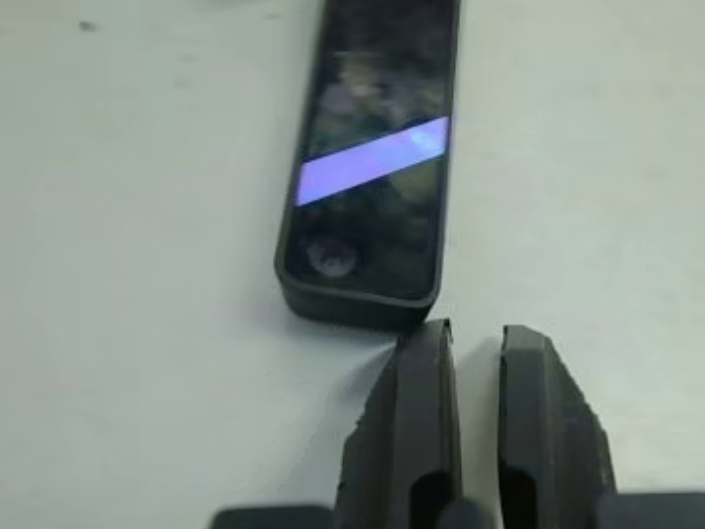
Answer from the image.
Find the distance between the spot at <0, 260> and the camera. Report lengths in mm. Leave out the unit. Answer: 118
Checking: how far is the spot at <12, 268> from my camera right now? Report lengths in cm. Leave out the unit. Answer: 11.7
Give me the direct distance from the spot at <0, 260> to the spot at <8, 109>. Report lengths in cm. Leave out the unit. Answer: 3.1
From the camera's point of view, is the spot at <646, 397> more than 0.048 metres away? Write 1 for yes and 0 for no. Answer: 1
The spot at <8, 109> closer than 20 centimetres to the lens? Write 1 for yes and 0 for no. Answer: 1
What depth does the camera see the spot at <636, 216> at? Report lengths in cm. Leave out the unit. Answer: 13.1
